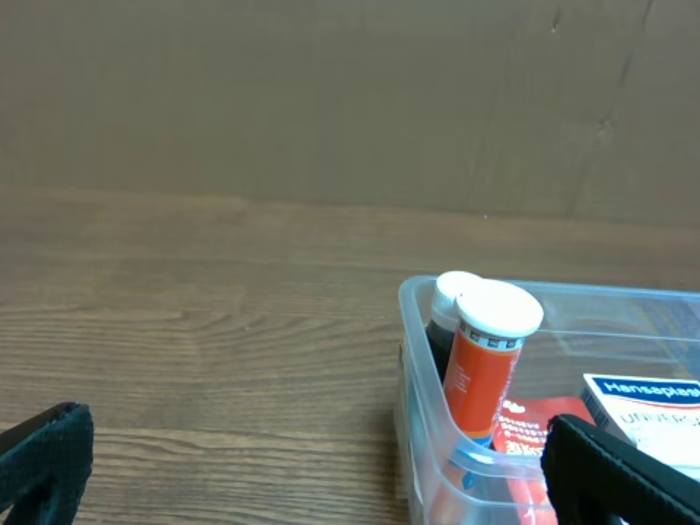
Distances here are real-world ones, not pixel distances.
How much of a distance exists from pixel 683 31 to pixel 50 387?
70.6cm

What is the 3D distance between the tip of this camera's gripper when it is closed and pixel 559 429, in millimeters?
48

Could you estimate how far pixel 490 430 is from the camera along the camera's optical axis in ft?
0.722

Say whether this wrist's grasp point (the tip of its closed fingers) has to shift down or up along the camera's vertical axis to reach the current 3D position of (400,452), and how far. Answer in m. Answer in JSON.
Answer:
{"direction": "down", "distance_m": 0.083}

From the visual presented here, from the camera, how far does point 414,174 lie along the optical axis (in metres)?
0.600

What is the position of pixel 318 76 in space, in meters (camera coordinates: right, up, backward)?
(-0.036, 0.208, -0.529)

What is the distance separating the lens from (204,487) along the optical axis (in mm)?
256

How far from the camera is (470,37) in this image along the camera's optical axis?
1.724 feet

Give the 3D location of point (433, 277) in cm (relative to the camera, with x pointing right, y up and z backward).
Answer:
(4.9, -0.9, -28.7)

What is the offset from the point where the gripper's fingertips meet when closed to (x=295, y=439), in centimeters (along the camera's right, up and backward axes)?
(-2.7, -7.6, -19.8)

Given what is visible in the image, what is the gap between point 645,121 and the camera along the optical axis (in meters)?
0.596

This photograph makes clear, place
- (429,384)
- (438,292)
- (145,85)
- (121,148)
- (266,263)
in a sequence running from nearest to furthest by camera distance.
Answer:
(429,384), (438,292), (266,263), (145,85), (121,148)

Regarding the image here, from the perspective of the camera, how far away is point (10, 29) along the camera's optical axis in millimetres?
471

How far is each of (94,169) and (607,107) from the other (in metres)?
0.623

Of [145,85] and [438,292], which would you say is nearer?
[438,292]

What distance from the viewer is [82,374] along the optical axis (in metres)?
0.315

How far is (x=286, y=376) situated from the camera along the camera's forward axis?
0.339 meters

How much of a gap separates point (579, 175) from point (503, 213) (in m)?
0.103

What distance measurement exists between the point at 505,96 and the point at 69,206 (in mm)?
524

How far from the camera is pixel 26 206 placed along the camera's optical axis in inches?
20.33

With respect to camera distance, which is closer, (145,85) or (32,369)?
(32,369)

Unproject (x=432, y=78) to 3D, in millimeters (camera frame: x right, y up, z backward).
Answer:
(92, 209, -543)

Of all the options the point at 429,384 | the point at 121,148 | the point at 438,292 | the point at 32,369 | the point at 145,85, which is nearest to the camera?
the point at 429,384

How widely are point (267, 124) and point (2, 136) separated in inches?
12.34

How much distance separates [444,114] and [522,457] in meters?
0.459

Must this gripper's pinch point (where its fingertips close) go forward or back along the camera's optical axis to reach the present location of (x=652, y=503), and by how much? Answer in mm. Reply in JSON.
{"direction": "back", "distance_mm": 26}

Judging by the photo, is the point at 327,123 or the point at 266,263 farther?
the point at 327,123
